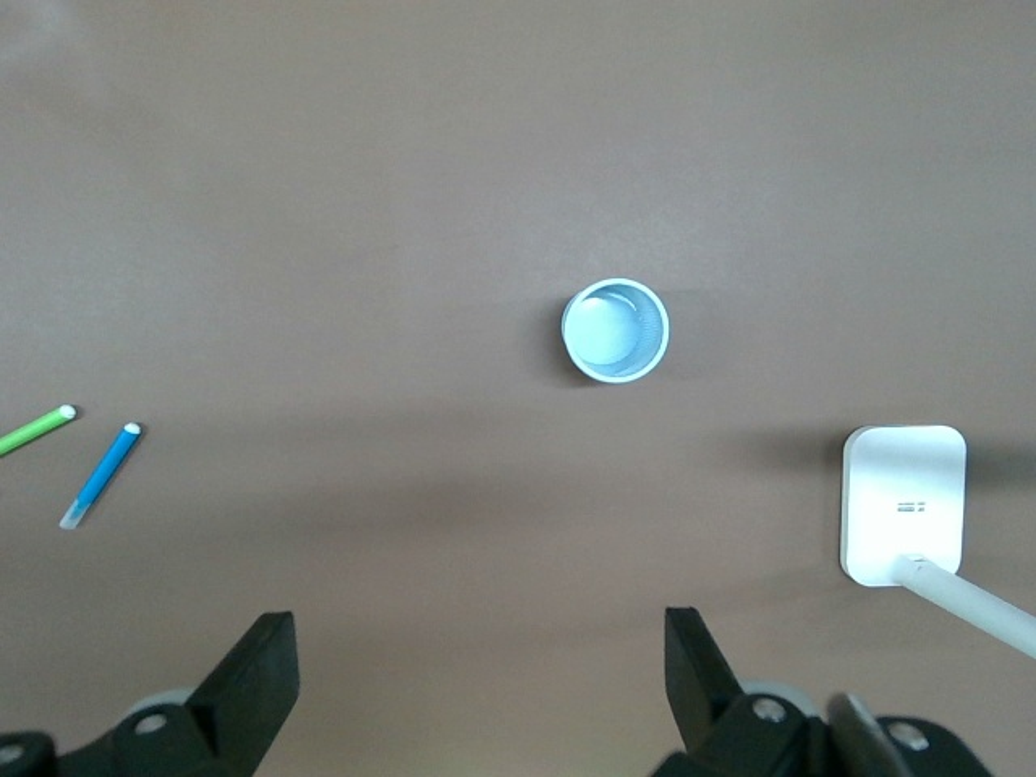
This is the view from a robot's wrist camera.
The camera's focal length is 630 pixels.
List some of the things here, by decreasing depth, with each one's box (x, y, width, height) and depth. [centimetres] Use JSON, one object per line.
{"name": "white desk lamp", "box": [840, 426, 196, 231], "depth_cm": 63.8}
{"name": "blue marker", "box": [60, 422, 81, 107], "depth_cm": 63.5}
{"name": "green marker", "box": [0, 405, 76, 51], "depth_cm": 63.1}
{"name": "light blue cup", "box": [562, 278, 107, 106], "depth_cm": 62.9}

